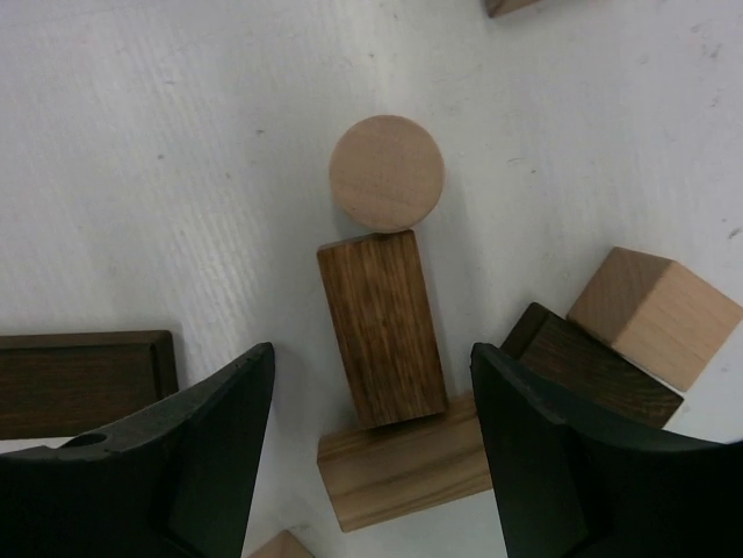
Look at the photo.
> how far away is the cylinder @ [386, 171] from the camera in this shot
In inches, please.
4.5 inches
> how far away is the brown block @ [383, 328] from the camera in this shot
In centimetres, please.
13.5 centimetres
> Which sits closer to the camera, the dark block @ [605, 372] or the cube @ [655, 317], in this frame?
the cube
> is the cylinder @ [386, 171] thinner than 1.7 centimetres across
no
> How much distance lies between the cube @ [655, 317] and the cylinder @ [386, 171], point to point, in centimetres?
8.6 centimetres
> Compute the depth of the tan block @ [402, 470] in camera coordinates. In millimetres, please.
147 millimetres
